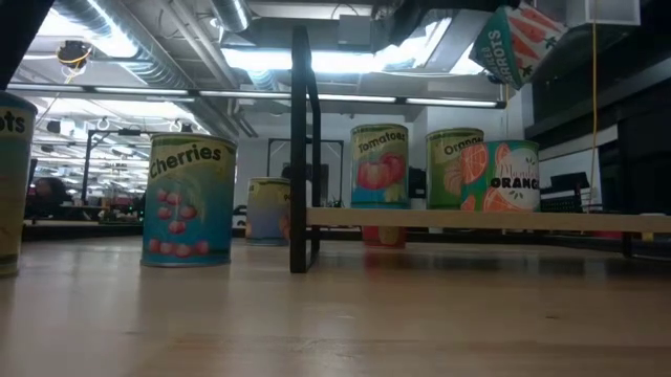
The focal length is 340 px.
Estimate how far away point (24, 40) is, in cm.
38.2
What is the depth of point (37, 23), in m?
0.385
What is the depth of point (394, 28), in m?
0.361
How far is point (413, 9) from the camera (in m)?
0.362
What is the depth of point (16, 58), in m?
0.383
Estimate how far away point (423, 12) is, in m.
0.389
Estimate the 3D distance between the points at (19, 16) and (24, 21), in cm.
0.7
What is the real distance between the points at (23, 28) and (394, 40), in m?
0.408
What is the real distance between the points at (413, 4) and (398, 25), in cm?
2.8
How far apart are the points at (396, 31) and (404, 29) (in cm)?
1.0
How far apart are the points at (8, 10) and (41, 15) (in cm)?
3.0
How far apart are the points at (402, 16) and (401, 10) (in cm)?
1.5
